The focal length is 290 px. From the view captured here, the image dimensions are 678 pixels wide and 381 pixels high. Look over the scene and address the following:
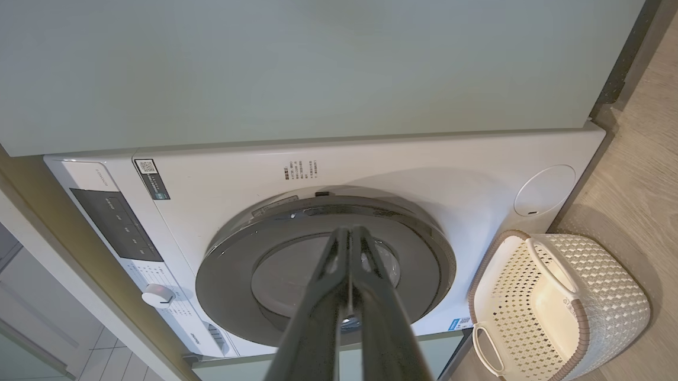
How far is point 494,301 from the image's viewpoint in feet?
2.010

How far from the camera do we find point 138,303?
562mm

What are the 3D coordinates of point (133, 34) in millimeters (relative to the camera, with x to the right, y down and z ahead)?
(-195, -149, 277)

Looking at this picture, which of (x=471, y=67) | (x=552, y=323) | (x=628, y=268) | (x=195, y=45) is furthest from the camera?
(x=552, y=323)

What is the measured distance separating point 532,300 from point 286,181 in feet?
1.958

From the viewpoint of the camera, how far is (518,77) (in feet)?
1.132

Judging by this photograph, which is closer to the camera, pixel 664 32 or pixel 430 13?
pixel 430 13

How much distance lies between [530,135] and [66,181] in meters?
0.634

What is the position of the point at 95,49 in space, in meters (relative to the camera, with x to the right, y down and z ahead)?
(-0.235, -0.136, 0.279)

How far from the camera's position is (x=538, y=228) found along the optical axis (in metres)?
0.532

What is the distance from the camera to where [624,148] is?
0.413 meters

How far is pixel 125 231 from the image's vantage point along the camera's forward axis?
425 millimetres

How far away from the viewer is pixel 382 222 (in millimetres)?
415

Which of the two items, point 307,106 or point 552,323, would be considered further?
point 552,323

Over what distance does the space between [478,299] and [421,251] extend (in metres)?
0.268

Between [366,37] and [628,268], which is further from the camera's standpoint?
[628,268]

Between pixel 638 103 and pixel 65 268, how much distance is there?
0.907 meters

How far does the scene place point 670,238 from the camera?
34.8 cm

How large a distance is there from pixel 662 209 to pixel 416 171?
1.131 feet

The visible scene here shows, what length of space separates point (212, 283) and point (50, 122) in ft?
0.962

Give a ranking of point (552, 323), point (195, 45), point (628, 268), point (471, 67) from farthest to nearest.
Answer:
point (552, 323) → point (628, 268) → point (471, 67) → point (195, 45)

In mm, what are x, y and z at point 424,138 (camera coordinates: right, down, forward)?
(114, -70, 383)

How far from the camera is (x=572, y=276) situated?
377 mm
